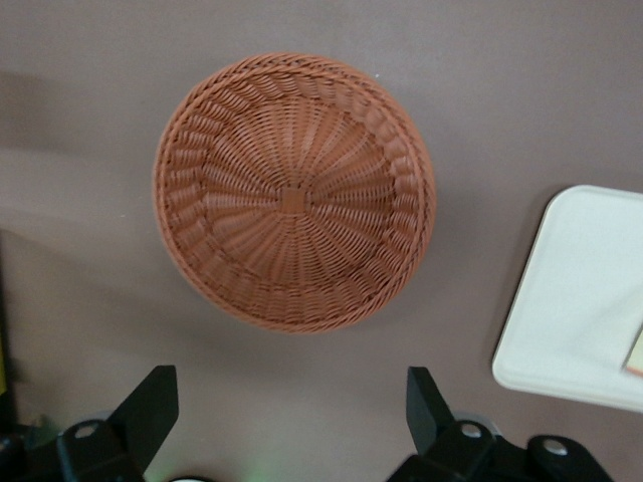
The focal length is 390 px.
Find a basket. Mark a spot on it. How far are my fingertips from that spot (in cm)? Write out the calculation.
Where the fingertips would meet: at (295, 371), depth ~ 16.3 cm
Basket: at (295, 186), depth ~ 43.0 cm
Forward = object depth - fingertip depth = 43.0 - 16.3 = 26.7 cm
Right of the fingertips ~ -1.9 cm
Down from the fingertips ~ -11.9 cm
Straight-line distance = sqrt(forward**2 + right**2 + down**2) = sqrt(26.7**2 + (-1.9)**2 + (-11.9)**2) = 29.3 cm
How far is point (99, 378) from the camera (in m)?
0.569
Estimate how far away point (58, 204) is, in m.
0.482
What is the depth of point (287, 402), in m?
0.551
